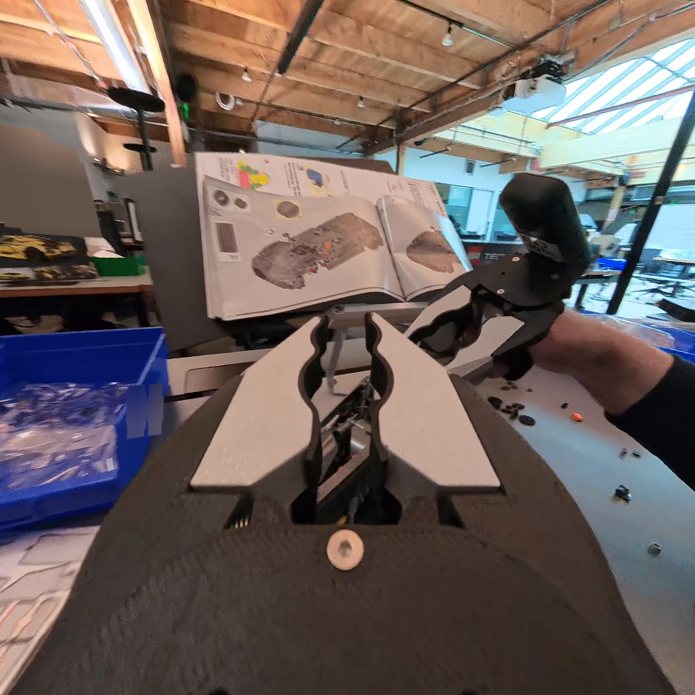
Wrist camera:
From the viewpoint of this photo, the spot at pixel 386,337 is 11.4 centimeters away.
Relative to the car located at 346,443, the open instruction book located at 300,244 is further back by 15.2 centimeters.
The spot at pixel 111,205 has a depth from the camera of 440.7 centimeters.
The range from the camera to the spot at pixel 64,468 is 32.6 centimeters.
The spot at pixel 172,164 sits 493.7 centimeters from the camera.
